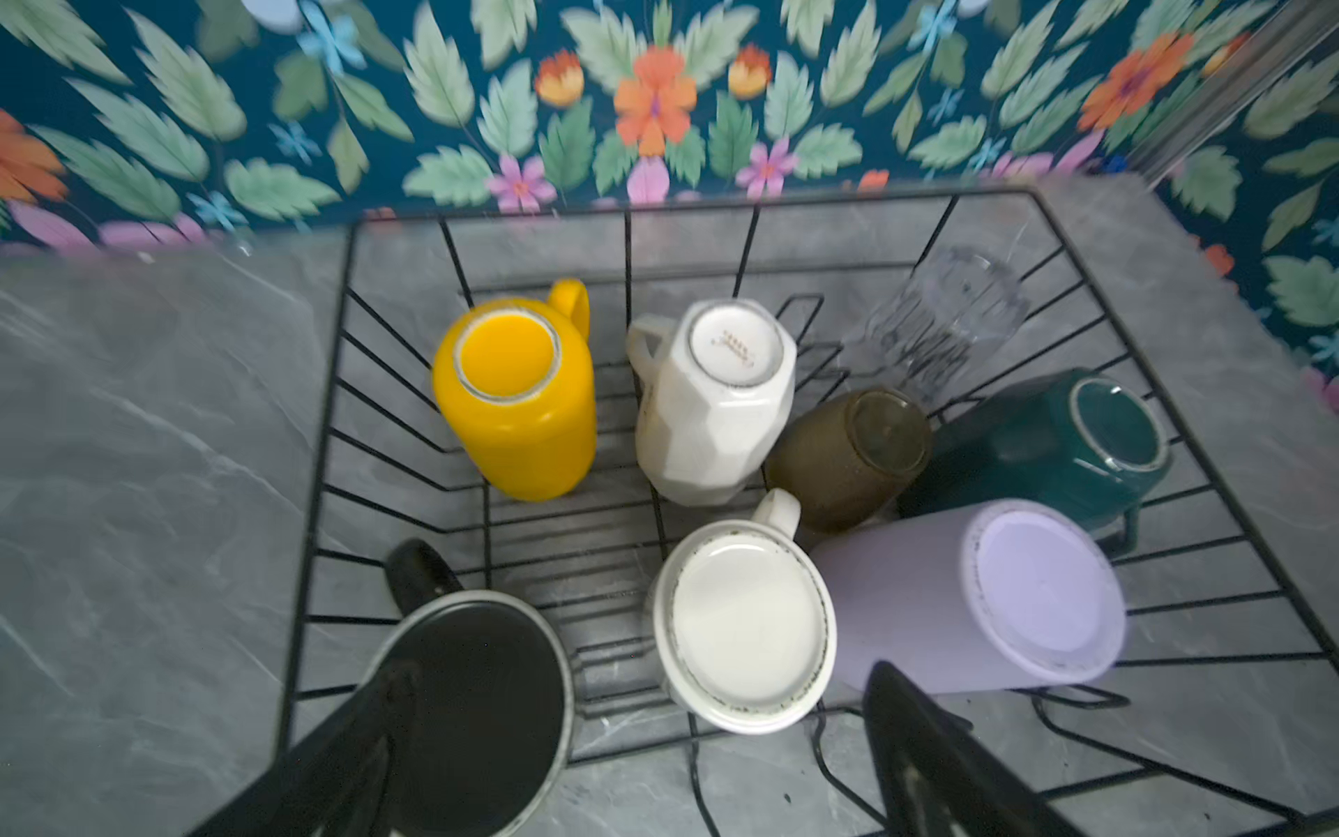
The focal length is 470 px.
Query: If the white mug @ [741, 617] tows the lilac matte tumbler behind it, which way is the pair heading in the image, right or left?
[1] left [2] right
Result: [1] left
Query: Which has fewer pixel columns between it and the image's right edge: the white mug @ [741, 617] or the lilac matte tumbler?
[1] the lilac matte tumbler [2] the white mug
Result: [1] the lilac matte tumbler
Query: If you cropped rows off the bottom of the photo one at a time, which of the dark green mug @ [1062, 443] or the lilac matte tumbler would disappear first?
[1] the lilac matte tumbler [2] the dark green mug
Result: [1] the lilac matte tumbler
